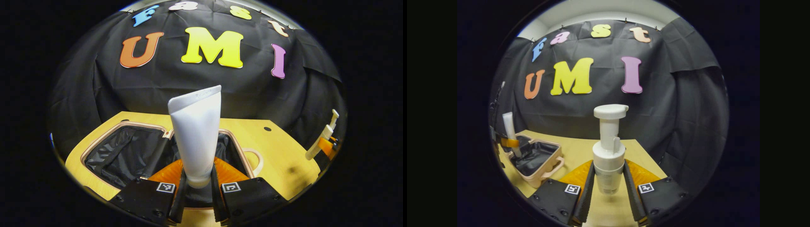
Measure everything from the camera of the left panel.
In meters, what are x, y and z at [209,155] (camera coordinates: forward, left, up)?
(0.083, -0.007, -0.042)

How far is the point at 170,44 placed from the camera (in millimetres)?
405

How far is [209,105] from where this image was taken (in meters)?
0.071

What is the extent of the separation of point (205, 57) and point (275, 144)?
0.605 meters

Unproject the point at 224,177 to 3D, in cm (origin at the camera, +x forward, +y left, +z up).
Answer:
(8.3, -2.4, -7.4)

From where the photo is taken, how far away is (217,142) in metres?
0.363

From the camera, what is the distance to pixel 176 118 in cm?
6.0

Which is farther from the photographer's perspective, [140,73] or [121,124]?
[140,73]

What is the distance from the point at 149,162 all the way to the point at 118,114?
56.0 centimetres

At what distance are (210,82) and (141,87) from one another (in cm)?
39.5

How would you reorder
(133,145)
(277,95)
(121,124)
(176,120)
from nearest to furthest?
(176,120)
(133,145)
(121,124)
(277,95)

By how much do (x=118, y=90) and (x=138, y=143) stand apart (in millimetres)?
495

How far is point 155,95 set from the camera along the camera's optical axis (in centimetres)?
51.5

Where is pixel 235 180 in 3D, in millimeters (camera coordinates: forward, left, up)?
(72, -34, -73)

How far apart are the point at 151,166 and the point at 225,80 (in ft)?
1.715

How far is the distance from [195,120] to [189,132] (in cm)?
1.0

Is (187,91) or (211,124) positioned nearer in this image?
(211,124)

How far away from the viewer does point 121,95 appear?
1.608 feet

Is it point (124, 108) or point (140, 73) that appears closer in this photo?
point (140, 73)

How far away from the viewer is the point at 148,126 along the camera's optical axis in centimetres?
33.4

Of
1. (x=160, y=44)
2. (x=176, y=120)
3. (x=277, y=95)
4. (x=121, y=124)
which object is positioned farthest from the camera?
(x=277, y=95)

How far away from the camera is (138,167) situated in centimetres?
18.3

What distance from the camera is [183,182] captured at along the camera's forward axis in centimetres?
7.7
